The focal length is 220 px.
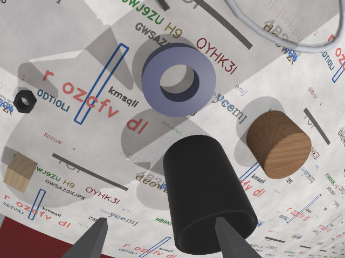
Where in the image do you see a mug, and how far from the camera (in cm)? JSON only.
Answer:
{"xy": [203, 194], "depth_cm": 15.7}

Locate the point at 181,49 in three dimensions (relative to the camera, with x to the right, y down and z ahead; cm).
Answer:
(0.8, -6.0, 15.7)

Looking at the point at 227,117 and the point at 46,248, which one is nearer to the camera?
the point at 227,117

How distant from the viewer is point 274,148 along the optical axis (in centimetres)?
18.5

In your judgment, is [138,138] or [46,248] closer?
[138,138]

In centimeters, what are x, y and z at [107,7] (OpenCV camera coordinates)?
(-4.9, -9.6, 14.8)

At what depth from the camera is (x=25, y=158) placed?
20.4 cm

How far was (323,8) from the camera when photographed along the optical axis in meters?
0.17

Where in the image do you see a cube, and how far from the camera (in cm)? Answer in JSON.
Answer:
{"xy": [20, 172], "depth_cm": 18.8}

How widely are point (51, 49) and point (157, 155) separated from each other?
148 mm

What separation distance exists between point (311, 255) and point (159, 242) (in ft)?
1.96

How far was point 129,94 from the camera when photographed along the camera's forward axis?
0.623 ft

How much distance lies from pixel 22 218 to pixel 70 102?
23.1 cm

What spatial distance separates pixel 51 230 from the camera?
0.28 m

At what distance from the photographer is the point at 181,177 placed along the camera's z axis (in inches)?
7.20

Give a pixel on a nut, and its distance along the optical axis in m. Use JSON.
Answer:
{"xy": [21, 104], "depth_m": 0.173}

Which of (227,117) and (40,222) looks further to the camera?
(40,222)

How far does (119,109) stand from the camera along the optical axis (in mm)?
196

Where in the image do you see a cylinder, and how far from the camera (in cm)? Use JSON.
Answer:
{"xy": [278, 144], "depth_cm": 18.3}

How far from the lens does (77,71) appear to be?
171mm

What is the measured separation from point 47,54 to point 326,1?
276 millimetres
